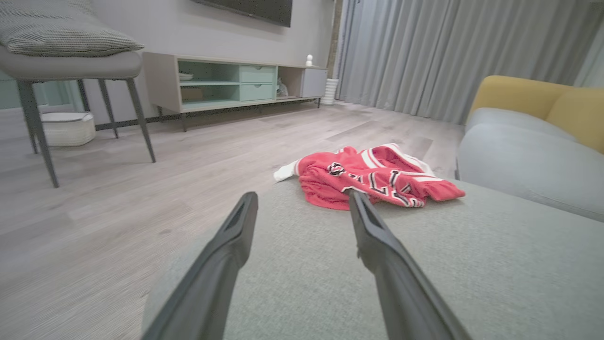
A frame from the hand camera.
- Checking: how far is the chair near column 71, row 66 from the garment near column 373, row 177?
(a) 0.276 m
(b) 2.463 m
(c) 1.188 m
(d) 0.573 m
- (c) 1.188 m
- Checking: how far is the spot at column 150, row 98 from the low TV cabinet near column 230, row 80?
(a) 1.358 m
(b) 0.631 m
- (b) 0.631 m
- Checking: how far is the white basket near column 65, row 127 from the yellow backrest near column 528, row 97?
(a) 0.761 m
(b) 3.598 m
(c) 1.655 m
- (b) 3.598 m
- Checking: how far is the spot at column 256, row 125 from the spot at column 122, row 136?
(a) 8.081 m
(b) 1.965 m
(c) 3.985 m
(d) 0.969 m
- (d) 0.969 m
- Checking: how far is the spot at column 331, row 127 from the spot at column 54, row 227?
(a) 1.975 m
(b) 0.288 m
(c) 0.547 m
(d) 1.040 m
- (a) 1.975 m
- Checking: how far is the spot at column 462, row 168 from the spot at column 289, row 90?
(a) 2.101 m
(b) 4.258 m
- (a) 2.101 m
